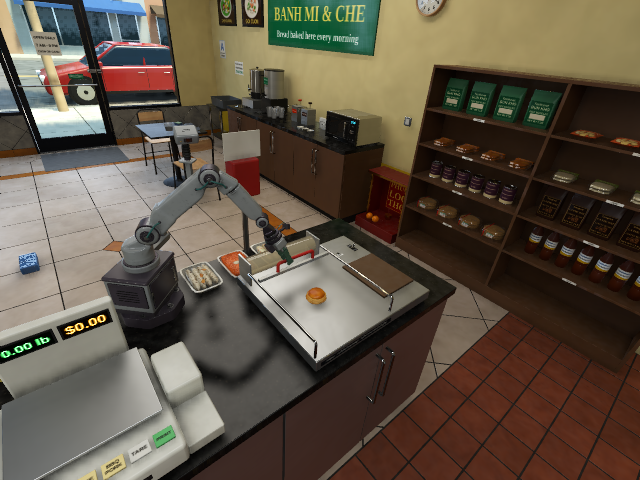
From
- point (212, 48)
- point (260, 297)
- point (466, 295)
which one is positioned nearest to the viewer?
point (260, 297)

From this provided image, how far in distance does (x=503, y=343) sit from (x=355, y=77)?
3.12 meters

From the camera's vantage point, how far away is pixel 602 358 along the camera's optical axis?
7.668 feet

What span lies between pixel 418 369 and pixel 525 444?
759 millimetres

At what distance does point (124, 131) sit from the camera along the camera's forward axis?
5890 millimetres

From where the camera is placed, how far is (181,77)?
6.09 metres

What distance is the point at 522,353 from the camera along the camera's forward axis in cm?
240.1

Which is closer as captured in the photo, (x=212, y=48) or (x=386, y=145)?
(x=386, y=145)

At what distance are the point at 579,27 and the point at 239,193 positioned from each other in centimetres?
261.3

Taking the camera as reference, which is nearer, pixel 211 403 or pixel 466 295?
pixel 211 403

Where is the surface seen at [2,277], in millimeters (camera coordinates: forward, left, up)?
(2737, 2649, -313)

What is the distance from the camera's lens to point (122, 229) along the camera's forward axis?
3501 millimetres

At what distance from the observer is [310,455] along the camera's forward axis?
1.34m

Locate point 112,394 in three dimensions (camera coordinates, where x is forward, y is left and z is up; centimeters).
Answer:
(88.6, 56.0, -41.7)

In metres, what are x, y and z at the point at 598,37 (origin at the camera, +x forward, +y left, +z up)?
(2.145, -1.822, 1.325)

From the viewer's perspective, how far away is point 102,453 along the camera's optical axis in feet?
2.57

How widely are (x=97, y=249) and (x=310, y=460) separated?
9.477 feet

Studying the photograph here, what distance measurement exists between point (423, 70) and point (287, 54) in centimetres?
228.5

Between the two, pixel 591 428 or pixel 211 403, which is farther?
pixel 591 428

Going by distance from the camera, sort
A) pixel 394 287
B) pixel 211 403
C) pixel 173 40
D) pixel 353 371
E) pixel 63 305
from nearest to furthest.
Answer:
pixel 211 403
pixel 353 371
pixel 394 287
pixel 63 305
pixel 173 40

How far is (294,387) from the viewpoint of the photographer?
1.06 meters

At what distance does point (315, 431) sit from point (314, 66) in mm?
4231

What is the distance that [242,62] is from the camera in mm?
5565
